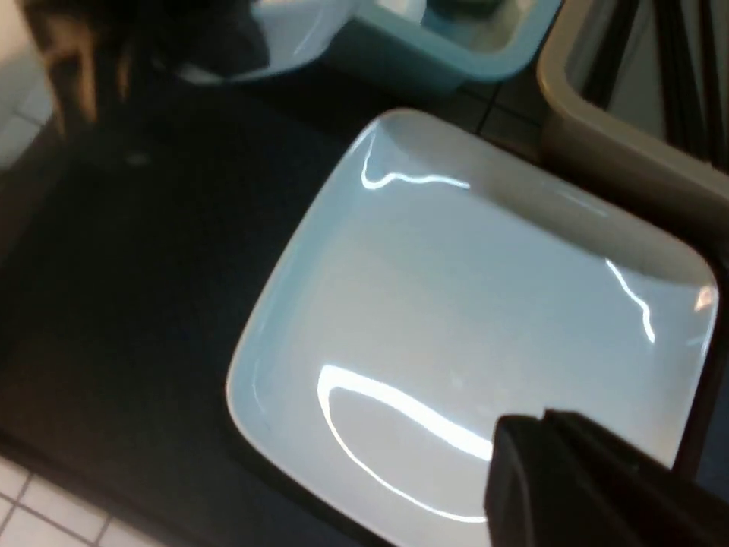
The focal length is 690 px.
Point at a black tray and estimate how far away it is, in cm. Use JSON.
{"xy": [108, 304], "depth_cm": 40.6}
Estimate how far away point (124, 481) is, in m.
0.375
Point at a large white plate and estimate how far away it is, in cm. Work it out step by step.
Location: (472, 318)
Opposite edges: (278, 262), (674, 460)
Span in pixels = sqrt((674 - 278)**2 + (460 - 262)**2) = 443 px
Actual span ~ 25.1 cm
Distance = focal length * actual span / span in pixels = 690 * 25.1 / 443 = 39.1 cm
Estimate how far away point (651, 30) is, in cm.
50.7
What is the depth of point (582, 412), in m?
0.405
